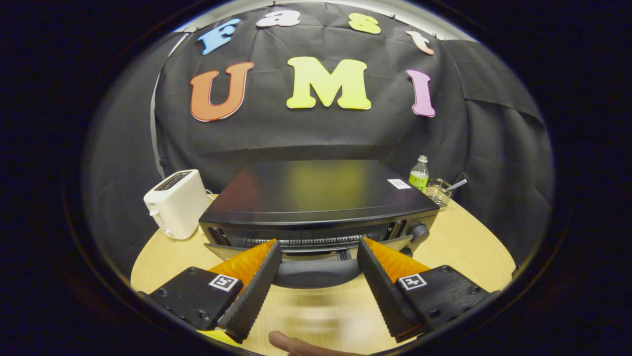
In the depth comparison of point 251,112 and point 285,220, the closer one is point 285,220.
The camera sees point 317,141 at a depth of 58.7 cm.
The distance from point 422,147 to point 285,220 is 77.7 cm.
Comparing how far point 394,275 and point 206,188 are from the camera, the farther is point 206,188.
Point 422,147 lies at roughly 65.7 cm from the camera.
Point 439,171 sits 72.1 cm from the camera.
